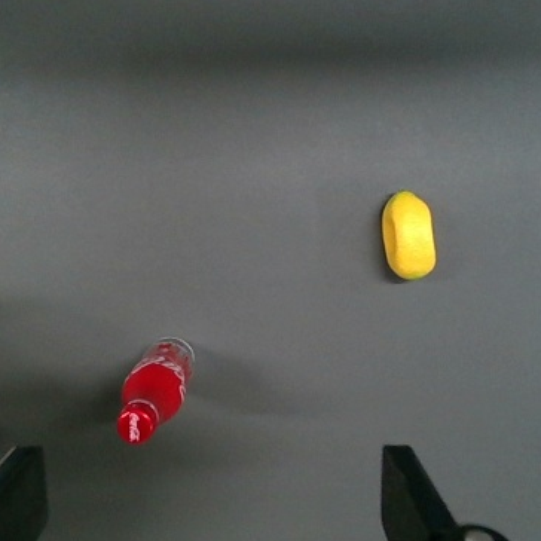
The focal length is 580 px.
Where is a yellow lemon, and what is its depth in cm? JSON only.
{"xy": [406, 216], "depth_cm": 54.3}
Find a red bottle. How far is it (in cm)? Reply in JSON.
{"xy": [155, 385], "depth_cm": 46.6}
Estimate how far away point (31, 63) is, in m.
0.579
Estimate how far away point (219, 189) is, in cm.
58.8
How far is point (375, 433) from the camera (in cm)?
60.7
